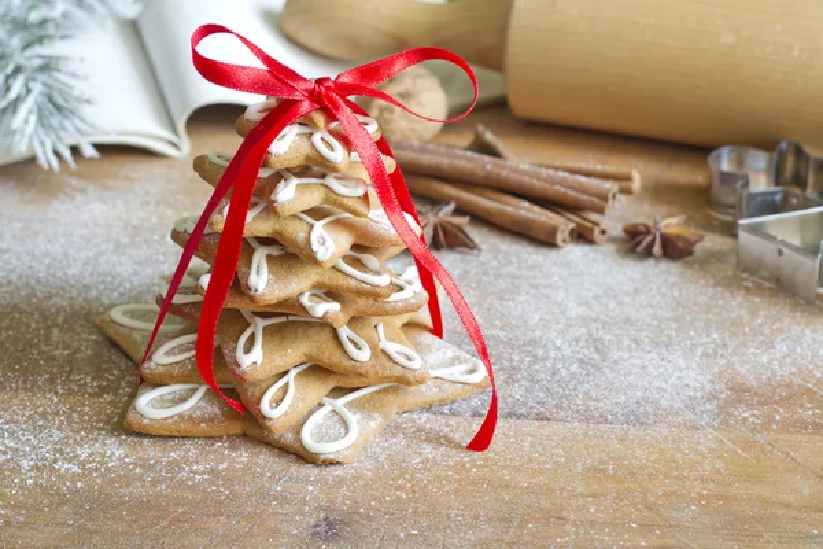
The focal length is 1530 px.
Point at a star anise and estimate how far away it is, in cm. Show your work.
Position in the image: (663, 238)
Edges: (626, 235), (701, 239)
Size in pixels = √((701 - 626)² + (239 - 235)²) = 75 px
True size ≈ 2.6 cm
Distance from the camera = focal length · true size / size in pixels = 1530 · 2.6 / 75 = 53.0 cm
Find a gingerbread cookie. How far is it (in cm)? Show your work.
Position in the image: (312, 398)
Edges: (125, 426), (487, 384)
Size in pixels = √((487 - 125)² + (426 - 384)²) = 364 px
True size ≈ 10.1 cm
Distance from the camera = focal length · true size / size in pixels = 1530 · 10.1 / 364 = 42.5 cm
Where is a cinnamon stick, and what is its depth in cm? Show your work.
Position in the image: (505, 176)
Edges: (392, 148), (612, 198)
Size in pixels = √((612 - 392)² + (198 - 148)²) = 226 px
True size ≈ 8.3 cm
Distance from the camera = focal length · true size / size in pixels = 1530 · 8.3 / 226 = 56.2 cm
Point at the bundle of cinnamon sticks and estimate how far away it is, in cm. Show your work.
Position in the image: (515, 188)
Edges: (397, 158), (635, 191)
Size in pixels = √((635 - 397)² + (191 - 158)²) = 240 px
True size ≈ 8.8 cm
Distance from the camera = focal length · true size / size in pixels = 1530 · 8.8 / 240 = 56.1 cm
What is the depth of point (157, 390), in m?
0.429
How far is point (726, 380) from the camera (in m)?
0.453
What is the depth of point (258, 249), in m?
0.418
